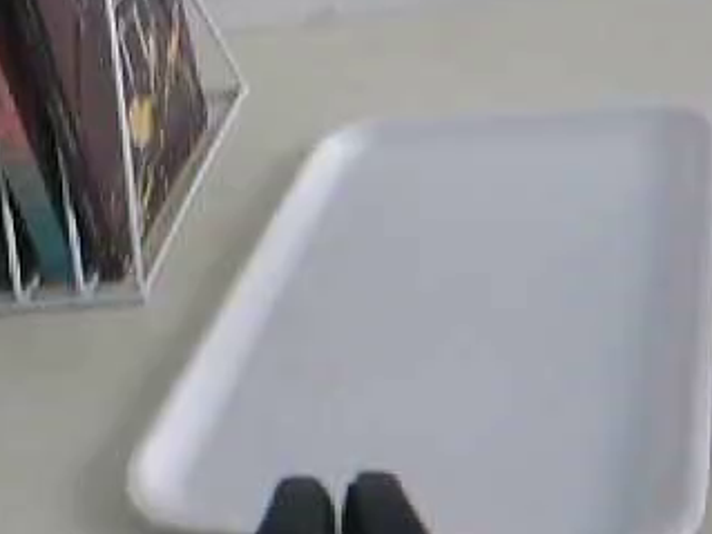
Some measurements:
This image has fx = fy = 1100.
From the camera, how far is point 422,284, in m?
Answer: Roughly 0.453 metres.
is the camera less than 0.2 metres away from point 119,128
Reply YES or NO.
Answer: NO
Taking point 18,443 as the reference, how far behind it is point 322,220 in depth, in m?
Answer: Point 322,220 is farther by 0.080 metres.
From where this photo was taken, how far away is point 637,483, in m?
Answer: Approximately 0.349 metres.
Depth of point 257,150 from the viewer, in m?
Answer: About 0.580 metres from the camera.
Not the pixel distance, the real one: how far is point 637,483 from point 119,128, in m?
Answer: Somewhere around 0.279 metres.
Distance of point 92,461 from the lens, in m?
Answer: Somewhere near 0.412 metres.
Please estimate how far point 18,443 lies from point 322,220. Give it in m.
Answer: Somewhere around 0.168 metres.
